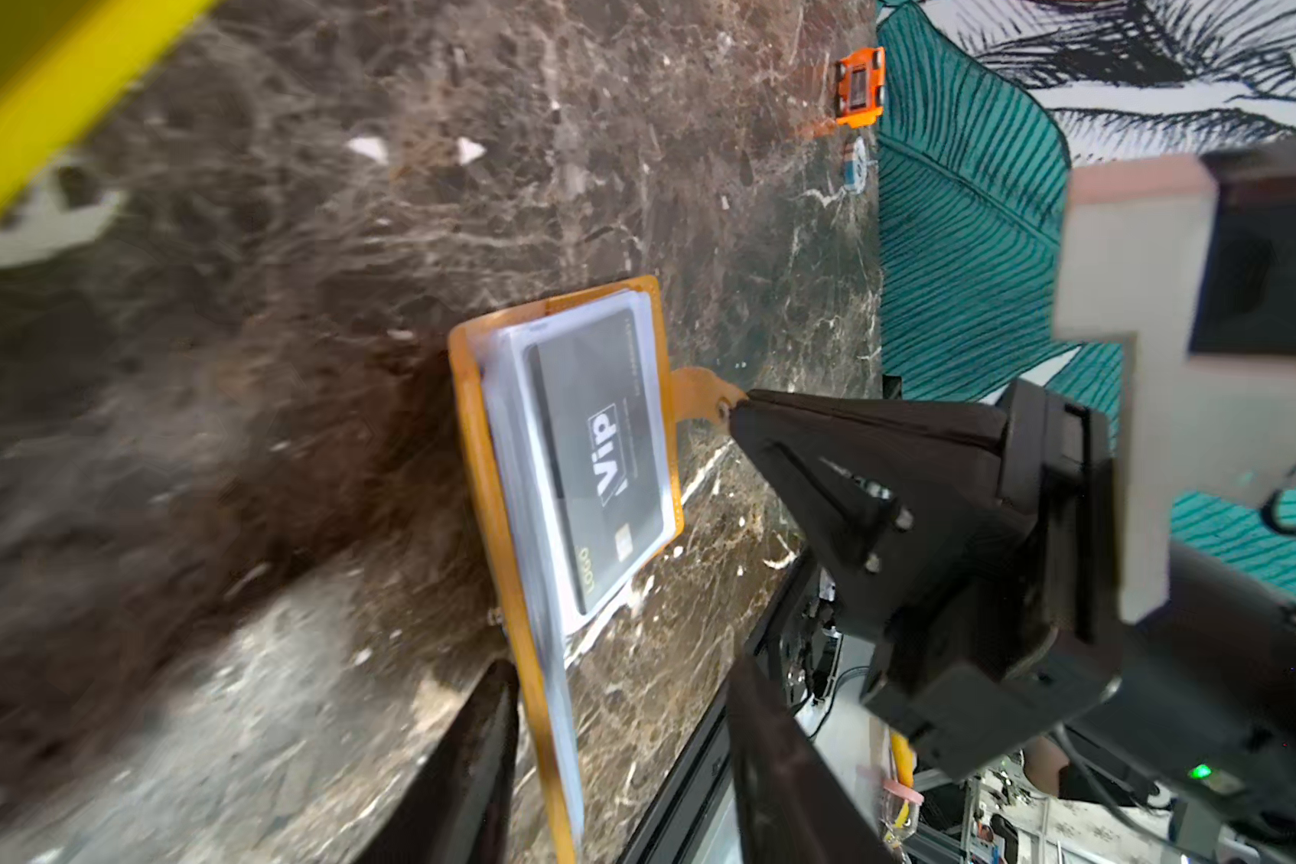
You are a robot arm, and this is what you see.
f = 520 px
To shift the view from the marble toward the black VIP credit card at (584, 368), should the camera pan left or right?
right
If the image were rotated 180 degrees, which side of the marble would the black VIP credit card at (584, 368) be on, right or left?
left
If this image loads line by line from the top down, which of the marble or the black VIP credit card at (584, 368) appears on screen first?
the black VIP credit card
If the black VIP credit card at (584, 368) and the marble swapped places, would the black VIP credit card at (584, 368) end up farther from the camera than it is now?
no
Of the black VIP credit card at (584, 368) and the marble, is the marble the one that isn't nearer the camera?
no
